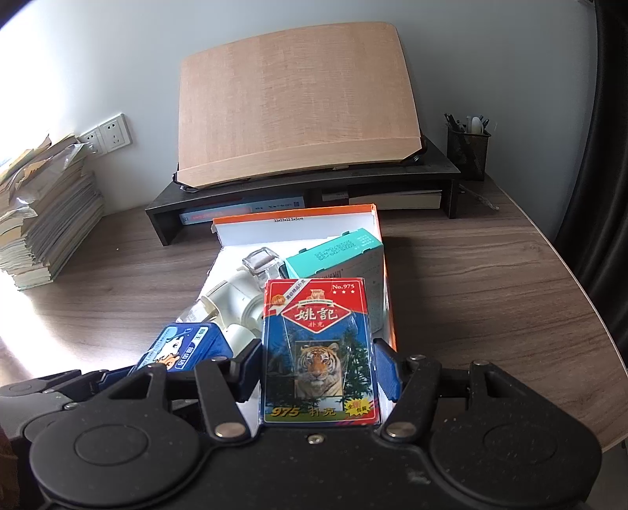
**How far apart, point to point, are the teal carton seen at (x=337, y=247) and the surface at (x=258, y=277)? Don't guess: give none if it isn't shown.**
about 13.0 cm

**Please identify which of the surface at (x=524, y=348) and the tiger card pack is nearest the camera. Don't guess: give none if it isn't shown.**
the tiger card pack

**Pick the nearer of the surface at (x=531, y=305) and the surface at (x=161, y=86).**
the surface at (x=531, y=305)

